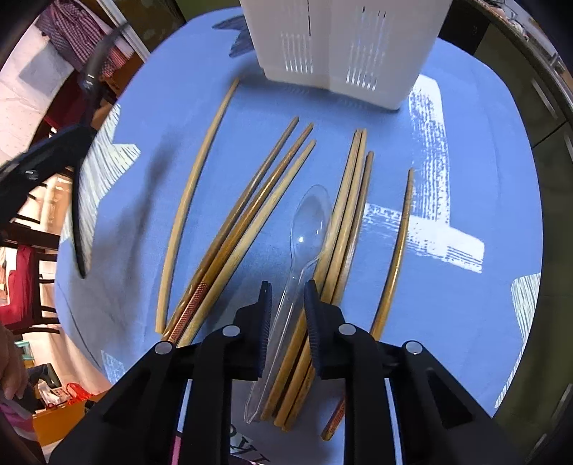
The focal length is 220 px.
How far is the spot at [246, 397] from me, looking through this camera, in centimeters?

approximately 13 cm

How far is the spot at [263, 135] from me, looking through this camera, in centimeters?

approximately 16 cm

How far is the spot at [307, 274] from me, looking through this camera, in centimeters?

approximately 14 cm

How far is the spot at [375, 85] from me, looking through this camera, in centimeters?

approximately 14 cm

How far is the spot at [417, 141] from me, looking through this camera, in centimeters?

approximately 15 cm

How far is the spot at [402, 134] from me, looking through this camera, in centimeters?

approximately 15 cm

